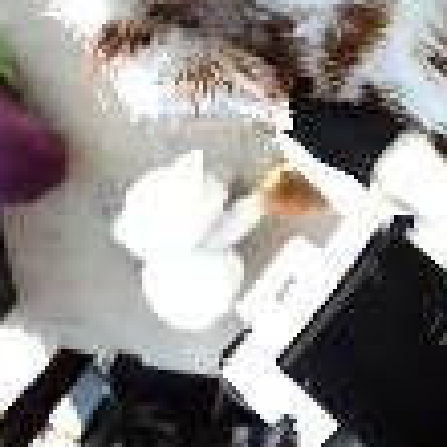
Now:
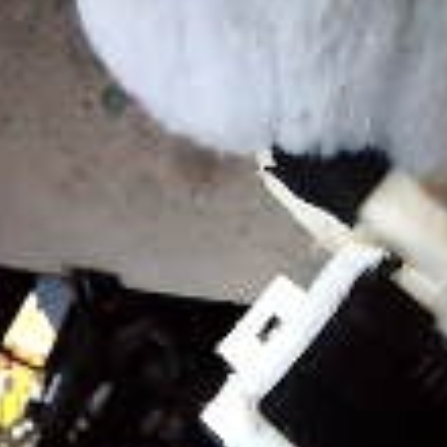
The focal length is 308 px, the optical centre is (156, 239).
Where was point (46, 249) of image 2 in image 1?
[107, 340]
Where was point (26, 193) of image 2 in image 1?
[103, 312]
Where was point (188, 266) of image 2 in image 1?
[174, 350]
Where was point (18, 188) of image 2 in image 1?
[100, 310]
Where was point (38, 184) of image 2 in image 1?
[110, 309]
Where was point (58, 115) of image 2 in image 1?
[123, 284]
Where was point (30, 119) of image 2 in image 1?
[111, 284]
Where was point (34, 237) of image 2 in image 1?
[102, 333]
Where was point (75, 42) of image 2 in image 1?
[131, 262]
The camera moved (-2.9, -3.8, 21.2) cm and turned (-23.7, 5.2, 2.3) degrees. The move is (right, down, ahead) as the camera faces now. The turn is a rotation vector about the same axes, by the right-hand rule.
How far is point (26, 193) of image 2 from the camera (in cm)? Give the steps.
Same point in image 1: (103, 312)
Lens distortion: too large to triangulate
Estimated depth ≈ 15.6 cm
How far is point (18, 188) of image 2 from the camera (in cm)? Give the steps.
Same point in image 1: (100, 310)
Lens distortion: too large to triangulate
Estimated depth ≈ 15.6 cm
